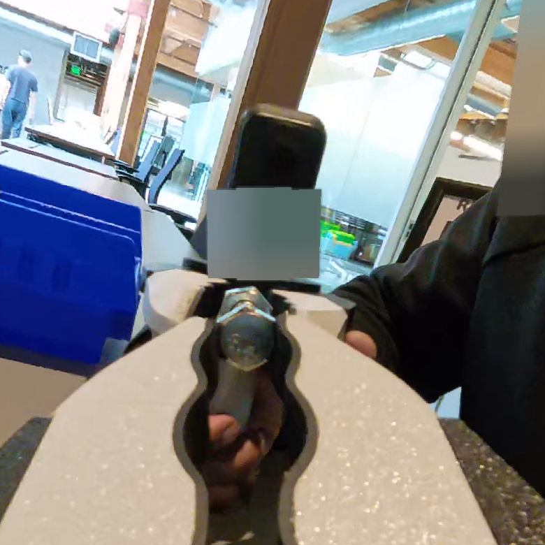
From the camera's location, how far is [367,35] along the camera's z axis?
498.7cm

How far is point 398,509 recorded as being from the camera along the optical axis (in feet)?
0.249

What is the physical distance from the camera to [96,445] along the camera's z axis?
8.5 cm

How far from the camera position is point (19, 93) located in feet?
17.250

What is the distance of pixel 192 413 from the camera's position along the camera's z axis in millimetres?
95

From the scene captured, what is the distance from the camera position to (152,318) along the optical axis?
0.192 meters
